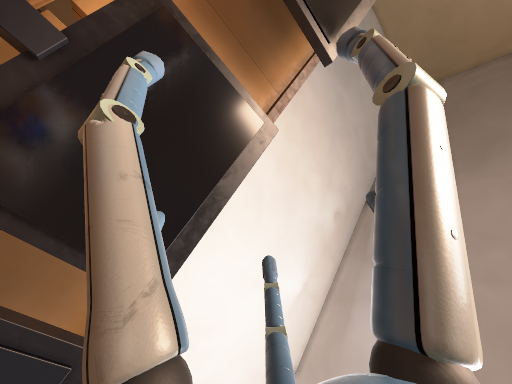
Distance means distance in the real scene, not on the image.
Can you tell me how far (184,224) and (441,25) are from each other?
12.074ft

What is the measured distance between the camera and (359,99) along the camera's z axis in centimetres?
243.5

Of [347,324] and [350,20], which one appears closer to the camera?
[350,20]

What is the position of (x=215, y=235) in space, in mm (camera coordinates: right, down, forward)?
(-271, 291, 1423)

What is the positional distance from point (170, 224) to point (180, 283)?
1.007 meters

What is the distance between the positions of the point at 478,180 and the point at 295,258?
5.344 feet

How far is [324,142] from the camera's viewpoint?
6.788 ft

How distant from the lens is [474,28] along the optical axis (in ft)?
7.781

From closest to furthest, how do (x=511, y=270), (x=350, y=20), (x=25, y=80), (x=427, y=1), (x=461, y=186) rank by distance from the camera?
(x=25, y=80) < (x=350, y=20) < (x=511, y=270) < (x=461, y=186) < (x=427, y=1)

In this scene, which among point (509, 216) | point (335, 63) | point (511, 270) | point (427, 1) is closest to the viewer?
point (511, 270)

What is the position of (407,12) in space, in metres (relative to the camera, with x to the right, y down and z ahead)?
(1.814, -2.150, 2.549)

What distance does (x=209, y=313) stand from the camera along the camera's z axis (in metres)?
1.377

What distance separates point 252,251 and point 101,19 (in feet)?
4.668

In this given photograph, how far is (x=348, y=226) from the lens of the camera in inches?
87.23

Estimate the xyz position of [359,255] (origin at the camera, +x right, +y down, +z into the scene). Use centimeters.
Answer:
(98.6, 60.5, 202.8)

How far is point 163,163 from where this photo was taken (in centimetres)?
44.8

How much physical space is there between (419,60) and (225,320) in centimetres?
382.0

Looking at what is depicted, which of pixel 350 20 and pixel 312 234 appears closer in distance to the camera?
pixel 350 20

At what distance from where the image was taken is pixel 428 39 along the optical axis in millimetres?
2638

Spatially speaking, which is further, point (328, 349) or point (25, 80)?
point (328, 349)

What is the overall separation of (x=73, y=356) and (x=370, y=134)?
290.0cm

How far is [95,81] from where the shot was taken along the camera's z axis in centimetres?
39.1

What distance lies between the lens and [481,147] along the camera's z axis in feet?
6.251
